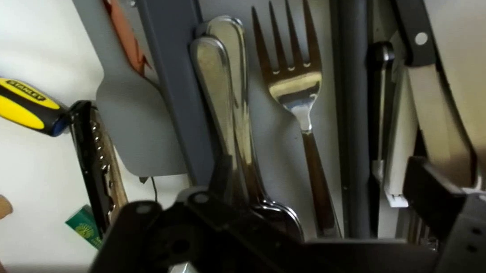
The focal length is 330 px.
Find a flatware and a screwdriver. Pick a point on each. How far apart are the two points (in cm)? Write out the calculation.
Flatware: pixel (224, 28), depth ≈ 21.0 cm
Screwdriver: pixel (11, 98), depth ≈ 23.8 cm
Offset in the image plane ≈ 16.4 cm
Depth offset = 23.8 - 21.0 = 2.8 cm
Total distance = √(offset in the image plane² + depth offset²) = √(16.4² + 2.8²) = 16.6 cm
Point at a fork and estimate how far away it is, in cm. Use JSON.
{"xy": [292, 81], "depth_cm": 22.4}
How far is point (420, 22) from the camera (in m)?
0.190
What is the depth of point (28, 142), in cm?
28.3
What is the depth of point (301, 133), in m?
0.238
